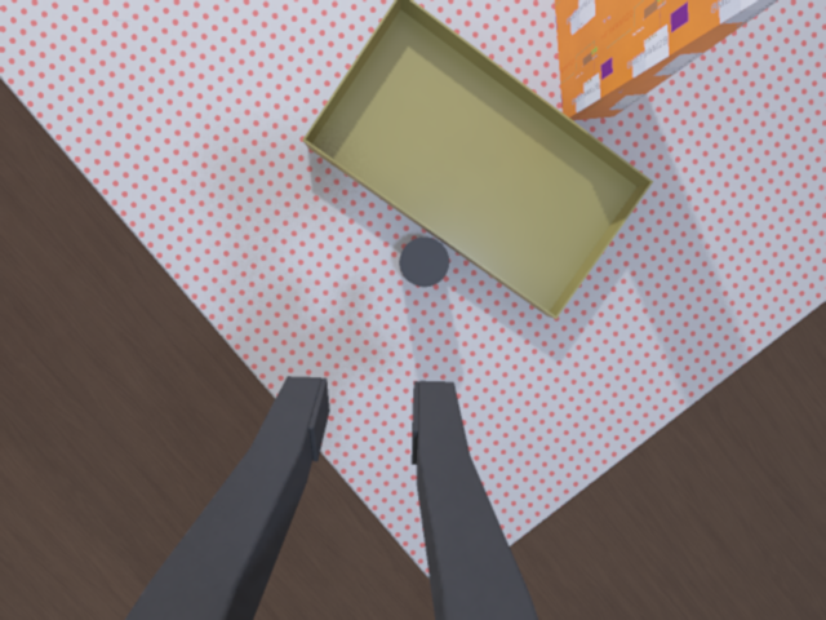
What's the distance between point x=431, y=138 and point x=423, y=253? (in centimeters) 10.3 cm.
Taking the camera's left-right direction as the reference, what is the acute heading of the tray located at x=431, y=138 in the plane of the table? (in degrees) 35°.
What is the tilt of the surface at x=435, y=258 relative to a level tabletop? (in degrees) 0°.
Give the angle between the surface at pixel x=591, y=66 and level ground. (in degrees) 79°.
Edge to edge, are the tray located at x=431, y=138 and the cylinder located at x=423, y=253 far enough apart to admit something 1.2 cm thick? No.
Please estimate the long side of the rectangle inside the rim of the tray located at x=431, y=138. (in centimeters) 23.2 cm.
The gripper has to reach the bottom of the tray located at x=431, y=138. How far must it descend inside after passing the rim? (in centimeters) 1.9 cm.
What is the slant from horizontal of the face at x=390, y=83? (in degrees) 0°.
